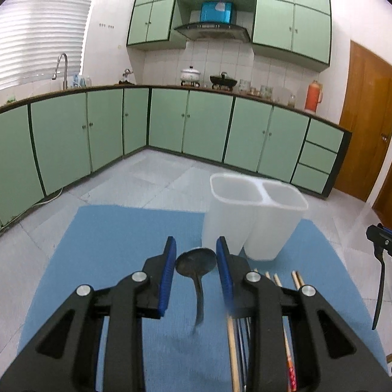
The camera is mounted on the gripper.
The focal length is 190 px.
**Camera distance of point x=168, y=205, in meters? A rough figure will do.**
1.3 meters.

**What's the range from the camera to the metal spoon at pixel x=195, y=262, in meters? A rough figure will do.**
0.1 meters.

**From this vantage point, how far off is point x=153, y=143, in meters? A rough figure will do.**
2.1 meters.

**How long would a straight line from point x=315, y=219 to point x=153, y=143 be, in meters? A rough figure will do.**
1.9 meters.

